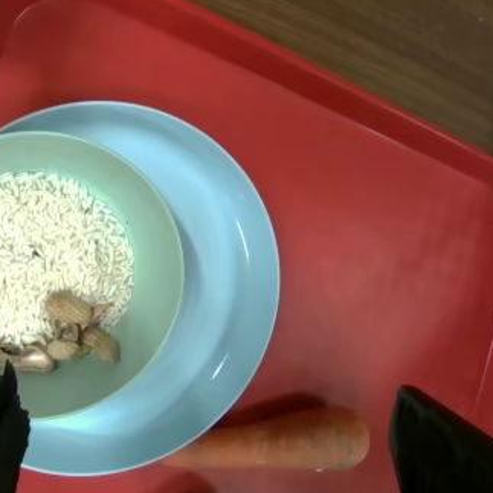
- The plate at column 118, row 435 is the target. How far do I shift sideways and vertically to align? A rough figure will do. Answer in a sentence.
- The planar move that aligns the end effector with the plate is 47 millimetres to the left and 138 millimetres down.
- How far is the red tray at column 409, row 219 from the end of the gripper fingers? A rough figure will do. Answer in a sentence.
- The separation between the fingertips and the red tray measures 282 millimetres.
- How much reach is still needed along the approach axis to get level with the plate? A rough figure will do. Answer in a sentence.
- Measured along the approach axis, the fingertips are short of the plate by 119 millimetres.
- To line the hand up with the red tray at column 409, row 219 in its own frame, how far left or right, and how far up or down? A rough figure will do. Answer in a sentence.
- The alignment correction needed for the red tray at column 409, row 219 in the end effector's frame is 137 millimetres to the right and 65 millimetres down.
